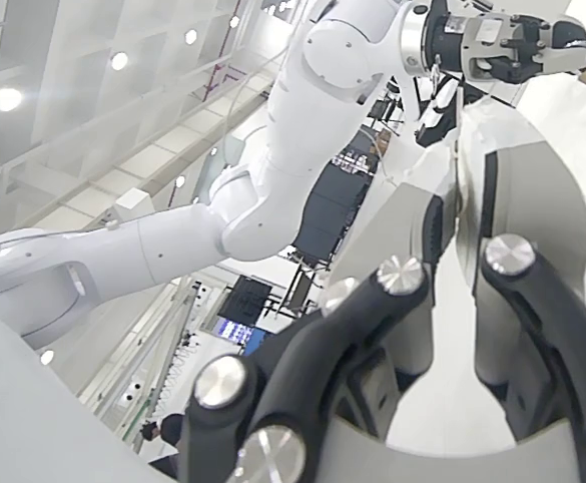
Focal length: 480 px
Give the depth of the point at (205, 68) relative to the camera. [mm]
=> 6548
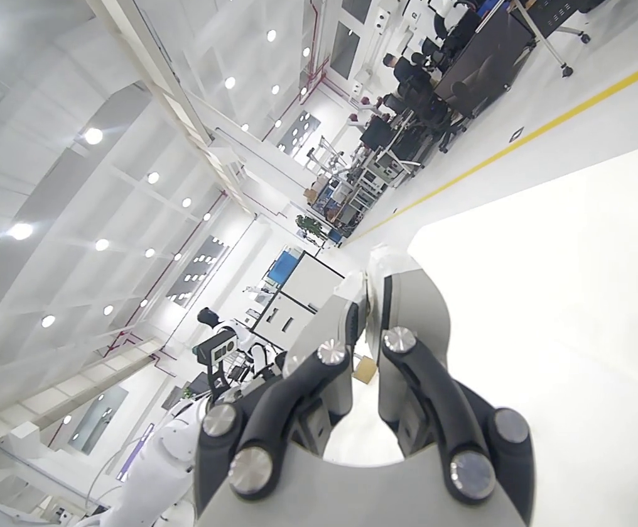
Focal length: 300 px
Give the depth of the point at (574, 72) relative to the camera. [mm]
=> 2007
